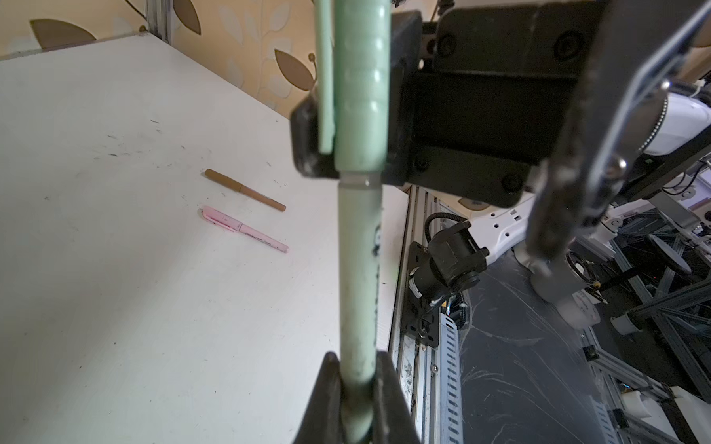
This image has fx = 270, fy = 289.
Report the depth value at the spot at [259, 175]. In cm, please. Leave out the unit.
49.4

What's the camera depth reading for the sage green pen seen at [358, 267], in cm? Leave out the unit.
6.9

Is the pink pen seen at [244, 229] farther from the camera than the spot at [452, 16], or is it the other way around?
pink pen seen at [244, 229]

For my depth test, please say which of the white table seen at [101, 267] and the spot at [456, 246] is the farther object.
spot at [456, 246]

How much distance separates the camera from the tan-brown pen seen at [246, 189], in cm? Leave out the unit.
45.1

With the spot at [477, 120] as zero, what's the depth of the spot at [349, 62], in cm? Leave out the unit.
-5.2

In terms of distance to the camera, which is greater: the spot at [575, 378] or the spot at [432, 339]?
spot at [575, 378]

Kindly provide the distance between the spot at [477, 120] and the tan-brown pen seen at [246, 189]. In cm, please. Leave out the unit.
41.5

